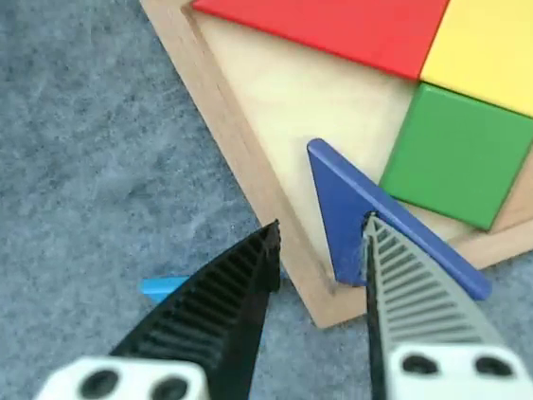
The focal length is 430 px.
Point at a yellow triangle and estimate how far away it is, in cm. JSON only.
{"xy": [521, 22], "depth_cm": 11.4}
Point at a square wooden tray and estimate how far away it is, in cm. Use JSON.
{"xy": [195, 68], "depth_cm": 12.7}
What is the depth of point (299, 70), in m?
0.130
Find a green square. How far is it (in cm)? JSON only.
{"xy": [459, 154], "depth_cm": 12.4}
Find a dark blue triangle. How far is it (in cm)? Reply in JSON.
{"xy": [341, 196], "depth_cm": 13.0}
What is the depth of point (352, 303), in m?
0.140
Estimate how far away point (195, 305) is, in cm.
9.3
